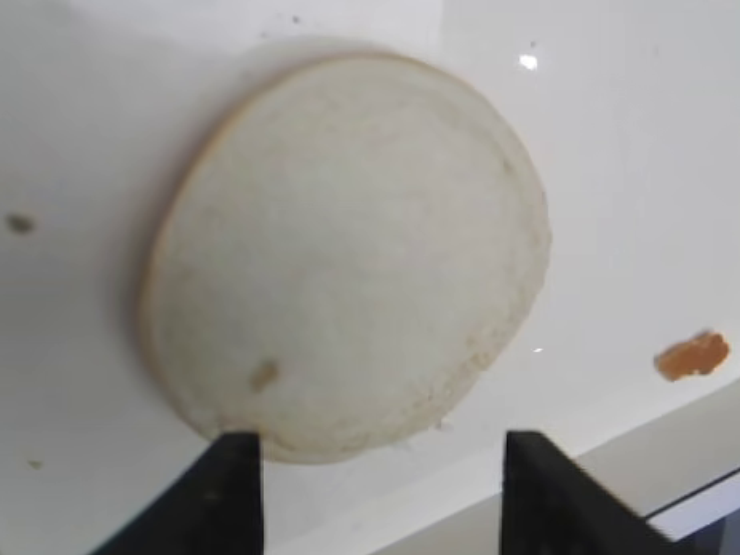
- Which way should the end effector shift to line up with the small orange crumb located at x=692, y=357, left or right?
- Relative to the gripper, the small orange crumb located at x=692, y=357 is on the right.
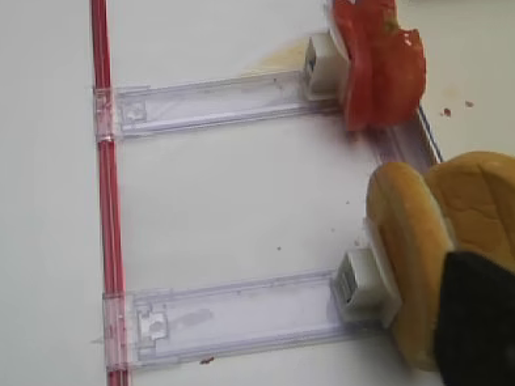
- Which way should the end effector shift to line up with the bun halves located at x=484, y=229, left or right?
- Relative to the gripper, the bun halves located at x=484, y=229 is on the right.
